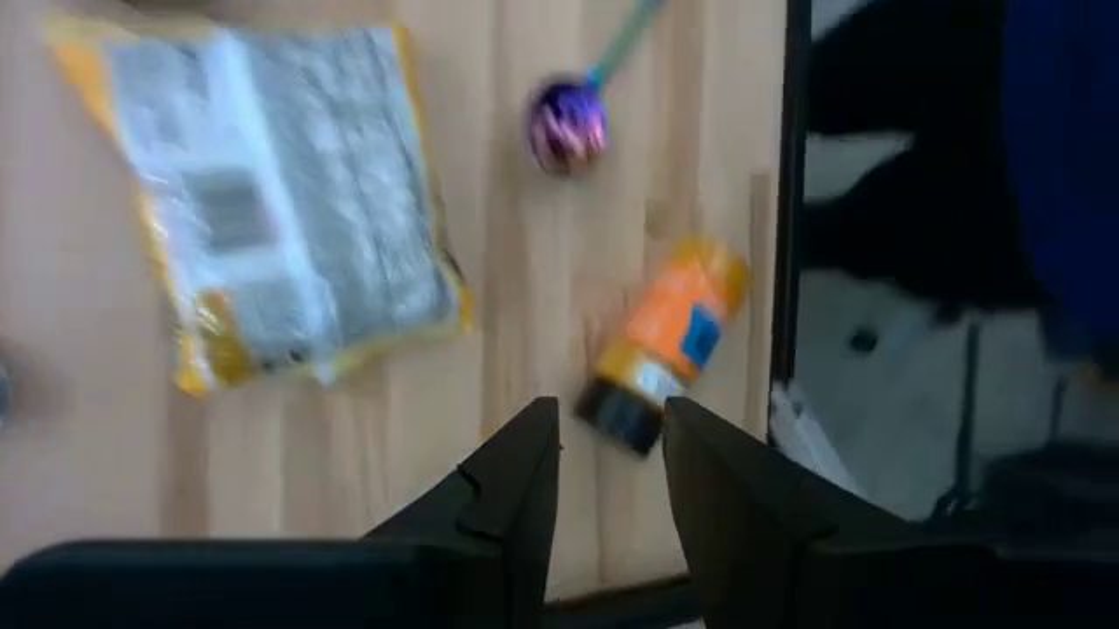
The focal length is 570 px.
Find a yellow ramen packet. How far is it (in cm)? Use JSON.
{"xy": [280, 200], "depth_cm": 20.1}
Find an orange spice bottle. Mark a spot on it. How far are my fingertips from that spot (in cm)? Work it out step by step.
Where the fingertips would meet: at (617, 418), depth ≈ 11.0 cm
Orange spice bottle: at (665, 341), depth ≈ 26.8 cm
Ahead = object depth − fingertip depth = 26.8 − 11.0 = 15.8 cm
Right of the fingertips ≈ 3.7 cm
Down from the fingertips ≈ -0.9 cm
Total distance = √(ahead² + right² + down²) = √(15.8² + 3.7² + (-0.9)²) = 16.3 cm
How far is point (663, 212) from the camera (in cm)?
31.4
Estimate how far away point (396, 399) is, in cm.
25.9
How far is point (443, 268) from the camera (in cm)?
23.4
